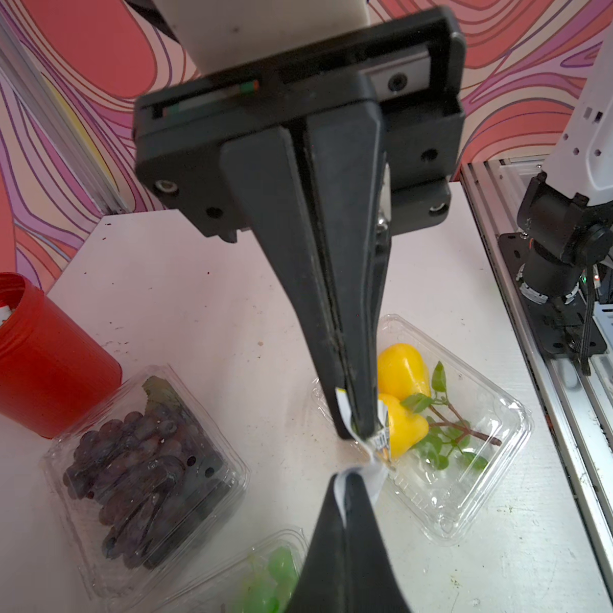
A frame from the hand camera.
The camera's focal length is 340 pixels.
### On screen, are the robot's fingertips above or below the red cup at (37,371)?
Below.

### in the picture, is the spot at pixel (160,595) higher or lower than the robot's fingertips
Lower.

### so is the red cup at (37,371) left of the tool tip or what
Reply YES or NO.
YES.

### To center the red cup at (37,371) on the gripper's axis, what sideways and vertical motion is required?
Left: 308 mm and down: 127 mm.

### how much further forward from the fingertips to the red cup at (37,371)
215 mm.

